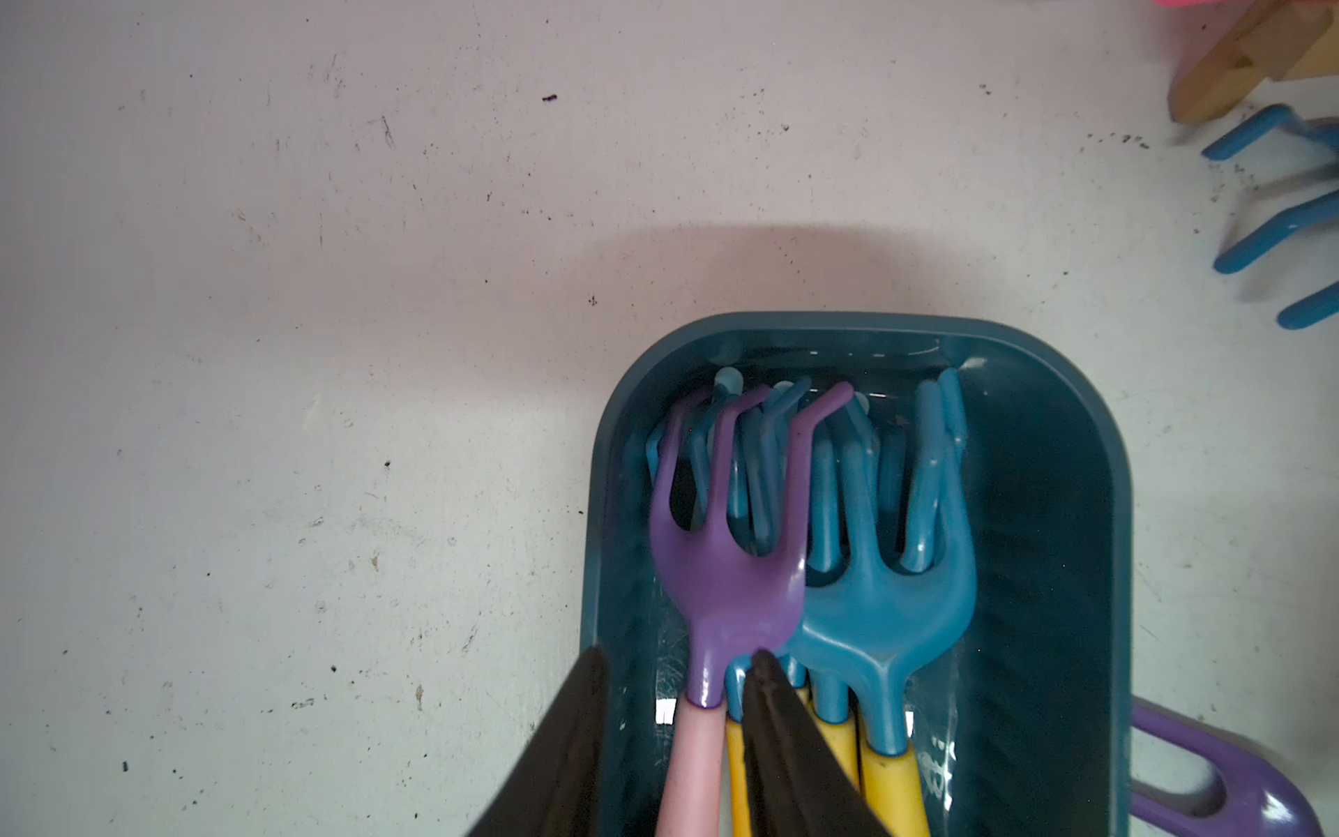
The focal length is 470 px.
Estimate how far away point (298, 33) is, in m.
0.24
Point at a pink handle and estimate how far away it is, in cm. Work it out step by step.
Location: (690, 803)
Edge pixels: (668, 766), (720, 774)
Size in the image = sqrt((720 - 668)**2 + (774 - 766)**2) = 53 px
Actual size ~ 1.8 cm
Distance = focal length * actual size / size in the image = 470 * 1.8 / 53 = 16.0 cm
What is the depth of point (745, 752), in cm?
8.8
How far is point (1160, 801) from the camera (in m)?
0.19
